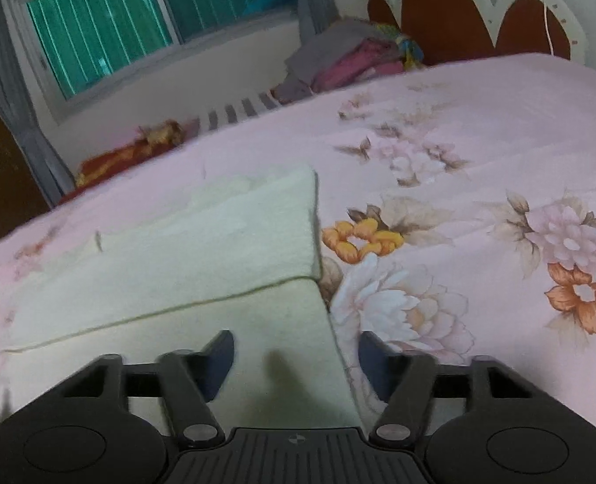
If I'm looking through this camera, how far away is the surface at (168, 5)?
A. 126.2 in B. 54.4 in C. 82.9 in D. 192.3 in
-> B.
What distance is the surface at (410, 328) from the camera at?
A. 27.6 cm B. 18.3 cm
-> B.
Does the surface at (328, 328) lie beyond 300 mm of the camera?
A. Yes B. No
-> B.
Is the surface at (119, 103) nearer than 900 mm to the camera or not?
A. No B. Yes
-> A.
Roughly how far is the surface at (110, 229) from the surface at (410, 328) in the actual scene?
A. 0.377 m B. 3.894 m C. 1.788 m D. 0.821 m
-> A.
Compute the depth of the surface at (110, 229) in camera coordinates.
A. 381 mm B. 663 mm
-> A.
